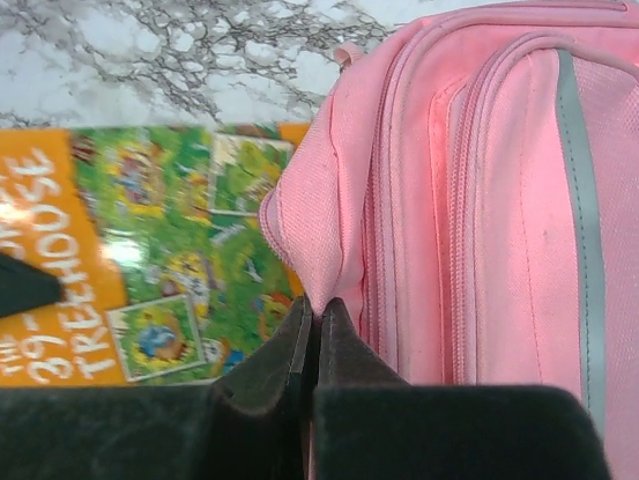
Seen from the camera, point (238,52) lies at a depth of 47.4 cm.
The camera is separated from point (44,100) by 52.8 cm.
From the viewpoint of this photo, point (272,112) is 45.5 cm away.
